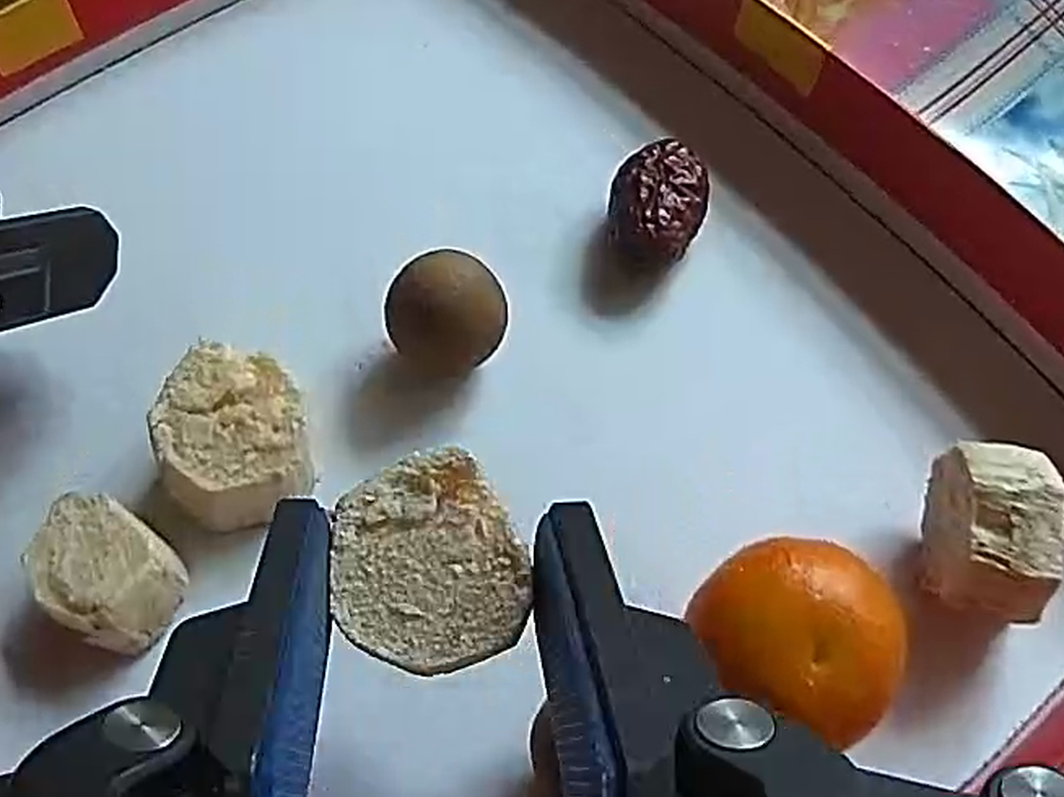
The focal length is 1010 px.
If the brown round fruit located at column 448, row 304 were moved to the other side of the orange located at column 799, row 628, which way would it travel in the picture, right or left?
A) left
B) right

B)

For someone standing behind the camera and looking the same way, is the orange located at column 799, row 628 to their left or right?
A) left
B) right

B)

